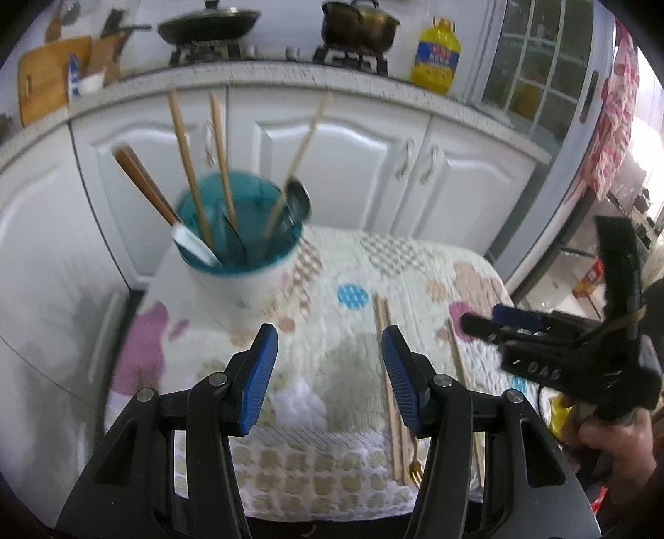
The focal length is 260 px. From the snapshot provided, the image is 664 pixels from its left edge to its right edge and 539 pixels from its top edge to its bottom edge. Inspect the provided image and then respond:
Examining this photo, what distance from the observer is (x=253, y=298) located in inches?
8.46

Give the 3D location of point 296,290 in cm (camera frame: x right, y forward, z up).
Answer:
(-4.1, 32.6, -2.5)

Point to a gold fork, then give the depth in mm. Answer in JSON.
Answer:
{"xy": [415, 468], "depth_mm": 185}

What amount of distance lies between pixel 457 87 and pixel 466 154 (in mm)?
653

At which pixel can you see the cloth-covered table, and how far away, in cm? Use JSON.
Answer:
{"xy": [415, 270], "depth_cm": 39.1}

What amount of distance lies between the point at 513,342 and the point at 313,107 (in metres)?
0.508

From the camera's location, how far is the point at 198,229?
0.234 m

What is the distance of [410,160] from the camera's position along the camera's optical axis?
0.543m

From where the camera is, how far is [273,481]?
16.6 centimetres

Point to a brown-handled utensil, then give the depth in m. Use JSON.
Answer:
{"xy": [145, 182], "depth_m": 0.110}

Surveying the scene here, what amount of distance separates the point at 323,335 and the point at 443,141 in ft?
1.726

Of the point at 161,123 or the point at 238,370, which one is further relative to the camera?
the point at 161,123

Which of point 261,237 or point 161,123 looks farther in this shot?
point 161,123

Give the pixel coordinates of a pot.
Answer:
(356, 25)

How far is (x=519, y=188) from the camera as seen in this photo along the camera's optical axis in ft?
2.061

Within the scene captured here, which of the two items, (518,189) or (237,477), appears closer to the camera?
(237,477)

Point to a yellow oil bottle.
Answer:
[436, 54]

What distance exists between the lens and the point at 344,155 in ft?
1.734

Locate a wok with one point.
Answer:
[207, 25]

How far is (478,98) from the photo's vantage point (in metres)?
0.796

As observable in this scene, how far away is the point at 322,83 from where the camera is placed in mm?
382

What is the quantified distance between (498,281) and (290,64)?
0.561m

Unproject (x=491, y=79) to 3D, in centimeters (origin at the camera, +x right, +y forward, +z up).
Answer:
(70.1, 69.2, 82.2)
